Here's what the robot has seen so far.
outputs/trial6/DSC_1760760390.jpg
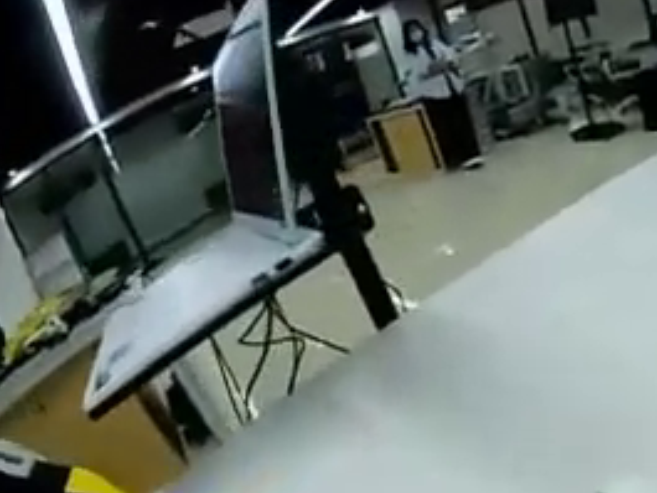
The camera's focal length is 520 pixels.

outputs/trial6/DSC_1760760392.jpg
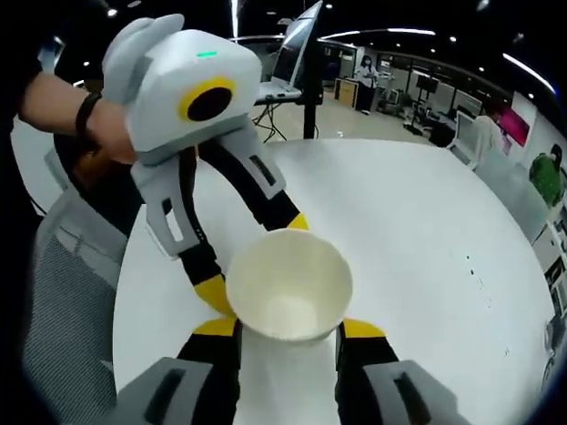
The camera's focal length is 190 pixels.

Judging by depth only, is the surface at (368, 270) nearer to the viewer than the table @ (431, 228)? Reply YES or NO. YES
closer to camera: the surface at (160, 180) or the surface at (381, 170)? In this photo, of the surface at (160, 180) and the surface at (381, 170), the one closer to the camera is the surface at (160, 180).
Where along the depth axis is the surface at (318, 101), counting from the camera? From where the picture was taken, the surface at (318, 101) is about 0.50 m away.
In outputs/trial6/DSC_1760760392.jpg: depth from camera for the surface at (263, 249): By my estimate, the surface at (263, 249) is 0.12 m from the camera.
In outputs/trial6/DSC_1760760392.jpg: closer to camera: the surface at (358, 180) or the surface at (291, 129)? Comparing the surface at (358, 180) and the surface at (291, 129), the smaller distance from the camera belongs to the surface at (358, 180).
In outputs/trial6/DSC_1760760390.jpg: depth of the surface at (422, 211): The distance between the lens and the surface at (422, 211) is 3.59 m.
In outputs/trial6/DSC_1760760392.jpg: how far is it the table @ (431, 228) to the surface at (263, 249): Straight-line distance, the table @ (431, 228) to the surface at (263, 249): 0.34 m.
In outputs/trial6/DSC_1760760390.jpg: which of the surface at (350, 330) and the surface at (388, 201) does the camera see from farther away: Between the surface at (350, 330) and the surface at (388, 201), the greater distance from the camera belongs to the surface at (388, 201).
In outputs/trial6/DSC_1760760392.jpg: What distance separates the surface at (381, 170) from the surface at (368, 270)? The real-world distance between the surface at (381, 170) and the surface at (368, 270) is approximately 0.30 m.
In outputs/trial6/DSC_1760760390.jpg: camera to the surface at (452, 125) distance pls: The camera depth at the surface at (452, 125) is 4.48 m.
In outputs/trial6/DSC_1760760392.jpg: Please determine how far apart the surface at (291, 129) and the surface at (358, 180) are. Measured in 3D, the distance from the surface at (291, 129) to the surface at (358, 180) is 2.35 m.
